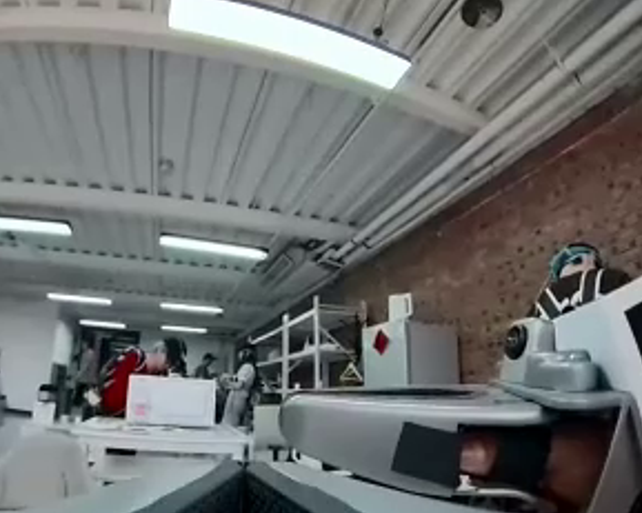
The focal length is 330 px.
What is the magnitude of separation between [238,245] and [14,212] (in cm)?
281.6

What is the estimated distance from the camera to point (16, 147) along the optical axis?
215.2cm

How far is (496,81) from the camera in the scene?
221.4 cm

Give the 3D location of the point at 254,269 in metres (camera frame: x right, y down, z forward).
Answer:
(-1.022, 0.199, 5.087)

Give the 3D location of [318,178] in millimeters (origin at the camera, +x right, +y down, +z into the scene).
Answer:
(-10, -734, 3165)

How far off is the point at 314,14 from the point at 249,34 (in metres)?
0.545

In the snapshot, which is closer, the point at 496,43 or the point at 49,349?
the point at 496,43

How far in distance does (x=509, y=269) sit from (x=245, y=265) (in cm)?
365.4

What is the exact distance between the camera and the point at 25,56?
58.11 inches

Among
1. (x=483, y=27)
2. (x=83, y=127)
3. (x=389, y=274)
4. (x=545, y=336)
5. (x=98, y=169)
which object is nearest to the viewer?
(x=545, y=336)

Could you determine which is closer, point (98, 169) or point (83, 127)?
point (83, 127)

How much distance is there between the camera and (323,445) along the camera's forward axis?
0.386 feet

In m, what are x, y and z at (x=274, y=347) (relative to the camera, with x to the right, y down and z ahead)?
(-0.750, 1.524, 5.391)

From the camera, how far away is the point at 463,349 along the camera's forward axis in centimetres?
255.8

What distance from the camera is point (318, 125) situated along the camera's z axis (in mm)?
2587

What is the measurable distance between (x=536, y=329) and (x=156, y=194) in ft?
11.731

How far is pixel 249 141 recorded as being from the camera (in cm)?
265.8

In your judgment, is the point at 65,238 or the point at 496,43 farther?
the point at 65,238

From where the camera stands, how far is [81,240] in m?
3.963

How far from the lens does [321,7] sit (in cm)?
169.8

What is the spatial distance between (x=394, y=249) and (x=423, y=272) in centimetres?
54.3

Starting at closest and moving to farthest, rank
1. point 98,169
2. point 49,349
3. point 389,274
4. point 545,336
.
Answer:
point 545,336 < point 98,169 < point 389,274 < point 49,349

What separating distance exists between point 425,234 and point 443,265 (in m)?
0.396
